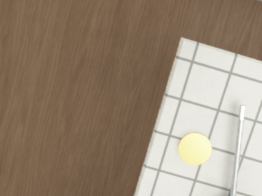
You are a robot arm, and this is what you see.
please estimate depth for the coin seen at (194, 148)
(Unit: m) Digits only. 0.215
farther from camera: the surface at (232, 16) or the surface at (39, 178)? surface at (39, 178)
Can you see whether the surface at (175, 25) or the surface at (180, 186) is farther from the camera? surface at (175, 25)
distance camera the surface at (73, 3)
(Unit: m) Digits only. 0.862
